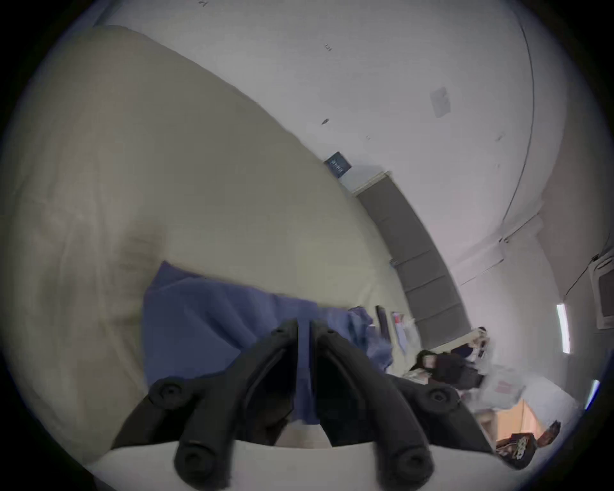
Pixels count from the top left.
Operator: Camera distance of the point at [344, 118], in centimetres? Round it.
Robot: The camera is 86 cm from the point at [344, 118].
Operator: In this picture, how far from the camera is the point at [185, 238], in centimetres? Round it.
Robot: Looks like 16 cm.
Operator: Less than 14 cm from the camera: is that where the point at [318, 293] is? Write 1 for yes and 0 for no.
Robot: 0
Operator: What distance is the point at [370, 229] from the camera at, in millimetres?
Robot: Estimated at 936 mm.
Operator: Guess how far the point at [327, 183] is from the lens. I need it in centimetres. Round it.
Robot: 79 cm, roughly.
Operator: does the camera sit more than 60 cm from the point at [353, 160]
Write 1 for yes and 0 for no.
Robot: 1
